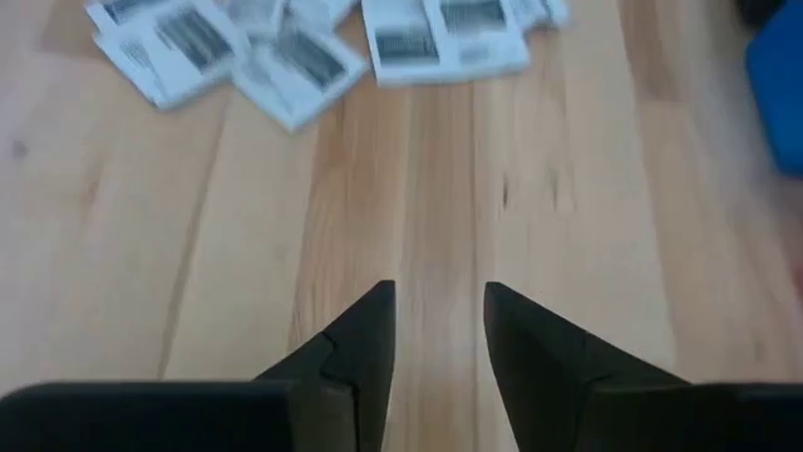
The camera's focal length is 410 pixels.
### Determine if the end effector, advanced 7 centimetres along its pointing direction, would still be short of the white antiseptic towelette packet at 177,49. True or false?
true

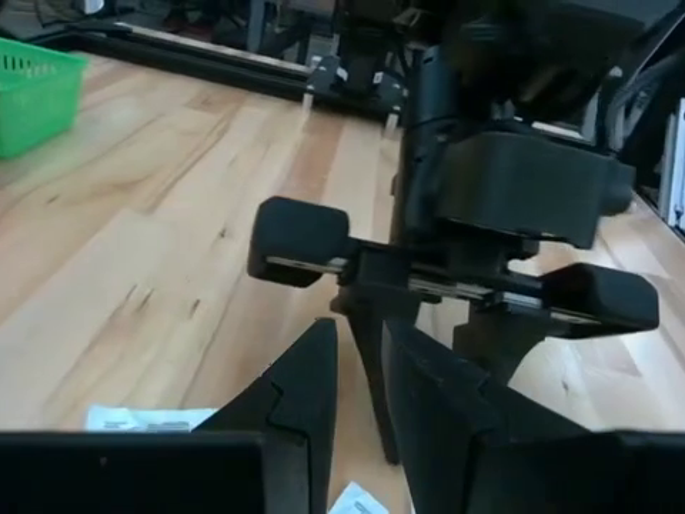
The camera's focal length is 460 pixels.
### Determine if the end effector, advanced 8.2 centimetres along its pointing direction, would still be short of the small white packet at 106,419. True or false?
false

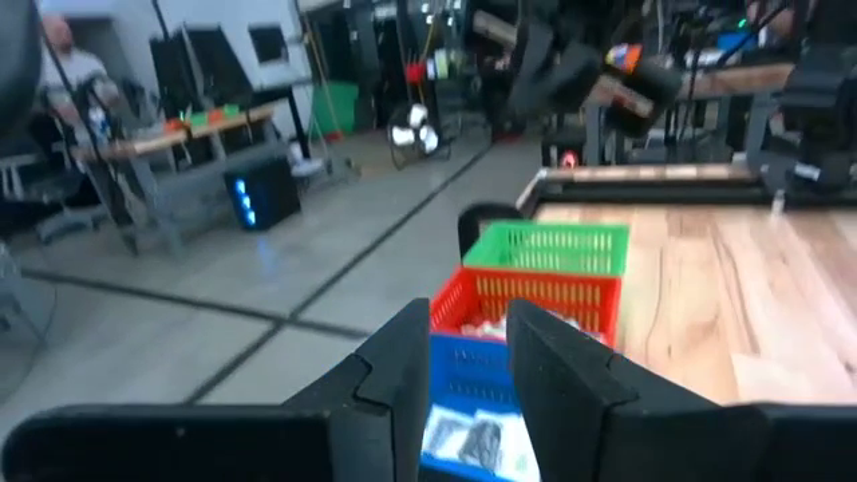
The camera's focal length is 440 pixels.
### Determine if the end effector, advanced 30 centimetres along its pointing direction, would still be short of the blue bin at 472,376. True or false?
false

